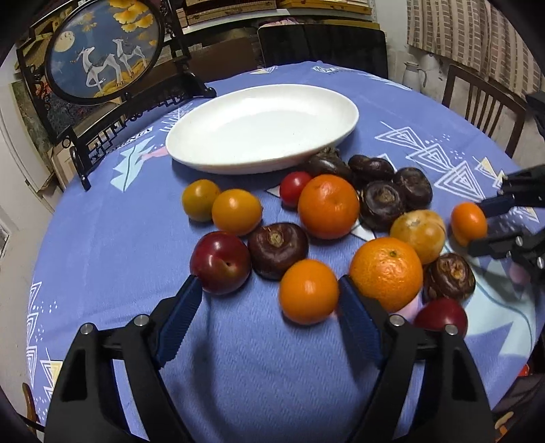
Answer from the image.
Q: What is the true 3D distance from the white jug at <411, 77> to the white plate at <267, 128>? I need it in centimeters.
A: About 140.6cm.
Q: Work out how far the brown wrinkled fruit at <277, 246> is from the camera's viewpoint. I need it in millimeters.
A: The depth is 133mm.
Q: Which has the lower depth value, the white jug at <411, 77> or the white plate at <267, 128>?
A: The white plate is nearer the lens.
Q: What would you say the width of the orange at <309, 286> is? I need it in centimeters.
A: It measures about 3.2cm.
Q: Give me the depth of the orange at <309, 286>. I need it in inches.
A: The orange at <309, 286> sits about 3.9in away.
